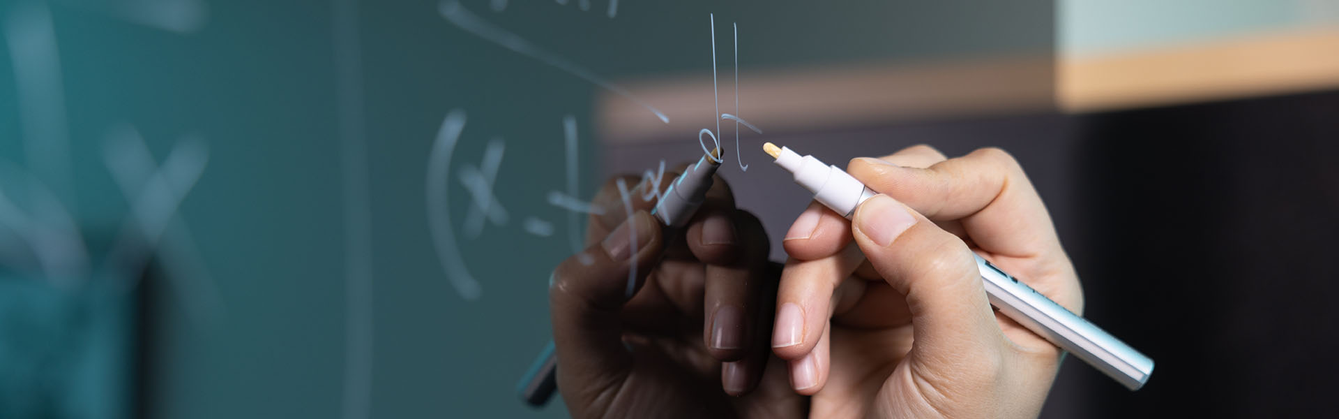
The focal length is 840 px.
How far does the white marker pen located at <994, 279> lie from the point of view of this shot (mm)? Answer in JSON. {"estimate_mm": 244}
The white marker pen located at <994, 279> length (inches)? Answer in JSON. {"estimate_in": 5.1}
